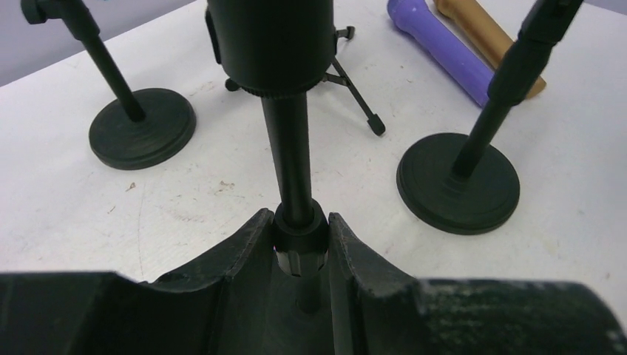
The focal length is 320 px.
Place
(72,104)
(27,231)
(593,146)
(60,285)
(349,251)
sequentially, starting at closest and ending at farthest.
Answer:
(60,285) < (349,251) < (27,231) < (593,146) < (72,104)

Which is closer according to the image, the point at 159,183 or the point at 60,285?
the point at 60,285

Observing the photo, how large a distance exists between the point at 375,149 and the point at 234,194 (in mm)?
151

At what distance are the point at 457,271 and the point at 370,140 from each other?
154 millimetres

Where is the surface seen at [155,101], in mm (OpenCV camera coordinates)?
(-180, -92, 367)

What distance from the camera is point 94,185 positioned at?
325mm

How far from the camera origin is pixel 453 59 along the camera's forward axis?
0.380 m

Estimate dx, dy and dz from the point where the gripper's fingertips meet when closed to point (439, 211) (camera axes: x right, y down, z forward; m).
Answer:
(0.117, 0.009, 0.129)

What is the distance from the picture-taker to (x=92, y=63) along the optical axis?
44.6 centimetres

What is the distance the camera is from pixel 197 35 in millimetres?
474

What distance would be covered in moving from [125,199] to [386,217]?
10.00 inches

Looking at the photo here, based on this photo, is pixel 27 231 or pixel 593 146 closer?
pixel 27 231

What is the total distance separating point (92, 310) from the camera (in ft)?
0.104

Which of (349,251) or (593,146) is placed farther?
(593,146)

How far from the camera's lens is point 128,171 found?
334mm

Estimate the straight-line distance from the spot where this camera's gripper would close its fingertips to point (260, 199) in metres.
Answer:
0.165

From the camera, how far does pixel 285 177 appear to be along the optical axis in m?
0.105

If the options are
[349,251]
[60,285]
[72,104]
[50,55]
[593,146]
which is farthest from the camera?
[50,55]

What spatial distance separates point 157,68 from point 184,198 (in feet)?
0.746

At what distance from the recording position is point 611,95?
367mm

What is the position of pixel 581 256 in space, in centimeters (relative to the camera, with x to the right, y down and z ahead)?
(22.5, 6.2, 26.3)

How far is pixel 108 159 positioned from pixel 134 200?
0.191ft

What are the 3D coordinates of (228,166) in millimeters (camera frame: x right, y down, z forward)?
(-87, -15, 332)

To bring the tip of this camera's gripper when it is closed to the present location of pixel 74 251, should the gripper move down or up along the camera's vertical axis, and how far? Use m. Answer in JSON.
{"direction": "down", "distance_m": 0.046}

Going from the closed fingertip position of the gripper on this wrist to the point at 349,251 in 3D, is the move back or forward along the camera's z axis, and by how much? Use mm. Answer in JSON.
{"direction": "back", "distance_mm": 56}

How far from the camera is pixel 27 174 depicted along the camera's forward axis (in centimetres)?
33.6

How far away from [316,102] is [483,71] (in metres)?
0.192
